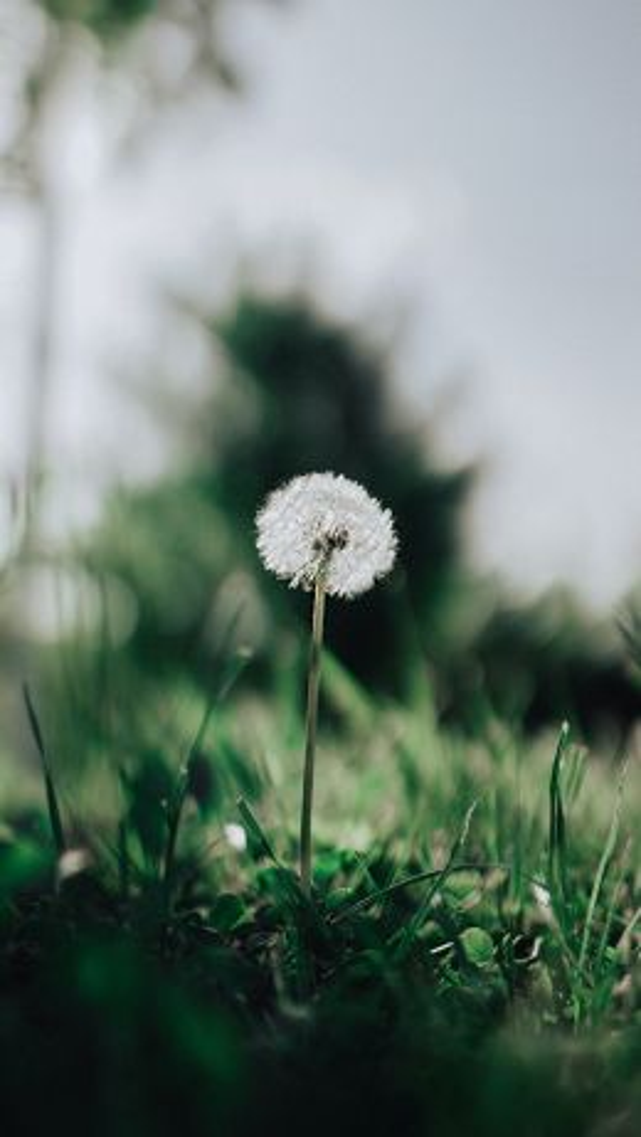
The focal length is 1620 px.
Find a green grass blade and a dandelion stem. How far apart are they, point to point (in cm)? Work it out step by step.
Green grass blade: at (602, 866), depth ≈ 48.5 cm
Dandelion stem: at (311, 726), depth ≈ 50.2 cm
Difference in the image plane ≈ 9.6 cm
Depth difference = 50.2 − 48.5 = 1.7 cm
Straight-line distance = √(difference in the image plane² + depth difference²) = √(9.6² + 1.7²) = 9.7 cm
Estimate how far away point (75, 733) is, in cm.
51.4
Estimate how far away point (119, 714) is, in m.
0.515
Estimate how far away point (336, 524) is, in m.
0.562
